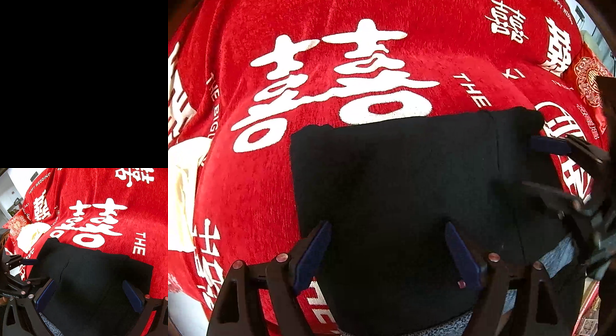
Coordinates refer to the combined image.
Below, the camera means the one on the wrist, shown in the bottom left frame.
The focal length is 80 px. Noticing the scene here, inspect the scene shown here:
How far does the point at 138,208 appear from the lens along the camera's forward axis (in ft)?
0.81

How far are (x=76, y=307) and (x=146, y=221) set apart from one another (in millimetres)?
366

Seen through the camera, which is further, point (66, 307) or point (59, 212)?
point (59, 212)

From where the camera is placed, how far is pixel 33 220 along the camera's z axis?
0.84m

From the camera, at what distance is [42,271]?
0.595ft

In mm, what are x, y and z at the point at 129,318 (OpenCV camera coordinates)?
(67, 99, 72)

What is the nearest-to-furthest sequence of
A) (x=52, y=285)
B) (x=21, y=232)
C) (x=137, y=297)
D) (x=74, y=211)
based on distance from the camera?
(x=137, y=297) → (x=52, y=285) → (x=74, y=211) → (x=21, y=232)

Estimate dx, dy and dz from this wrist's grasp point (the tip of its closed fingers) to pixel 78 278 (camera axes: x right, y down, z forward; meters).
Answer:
(-0.018, 0.004, 0.008)

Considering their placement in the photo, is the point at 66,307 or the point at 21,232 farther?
the point at 21,232

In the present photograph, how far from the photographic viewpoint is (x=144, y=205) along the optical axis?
22.4 cm

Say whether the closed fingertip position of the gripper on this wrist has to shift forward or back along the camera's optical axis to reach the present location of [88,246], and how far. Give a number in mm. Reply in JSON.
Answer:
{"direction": "forward", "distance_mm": 105}

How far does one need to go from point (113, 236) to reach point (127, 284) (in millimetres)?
172

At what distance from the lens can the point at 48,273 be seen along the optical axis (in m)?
0.17

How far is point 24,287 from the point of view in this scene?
3.86 inches

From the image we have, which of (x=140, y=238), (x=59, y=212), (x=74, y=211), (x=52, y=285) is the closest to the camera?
(x=52, y=285)

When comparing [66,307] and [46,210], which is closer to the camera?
[66,307]

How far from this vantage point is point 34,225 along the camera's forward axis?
2.176ft

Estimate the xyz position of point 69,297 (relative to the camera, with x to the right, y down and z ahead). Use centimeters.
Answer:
(-2.6, 7.9, 12.1)

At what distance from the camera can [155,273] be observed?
0.375ft

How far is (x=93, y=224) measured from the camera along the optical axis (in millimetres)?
316

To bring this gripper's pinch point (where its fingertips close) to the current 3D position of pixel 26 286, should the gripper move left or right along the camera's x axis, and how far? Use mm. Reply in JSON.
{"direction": "left", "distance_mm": 111}

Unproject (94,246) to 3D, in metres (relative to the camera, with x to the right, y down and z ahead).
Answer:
(0.029, -0.014, 0.224)

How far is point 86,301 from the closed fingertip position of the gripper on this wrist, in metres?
0.04

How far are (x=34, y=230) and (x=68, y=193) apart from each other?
1.314 feet

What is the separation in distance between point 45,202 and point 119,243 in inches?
28.66

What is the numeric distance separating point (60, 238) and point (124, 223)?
25.9cm
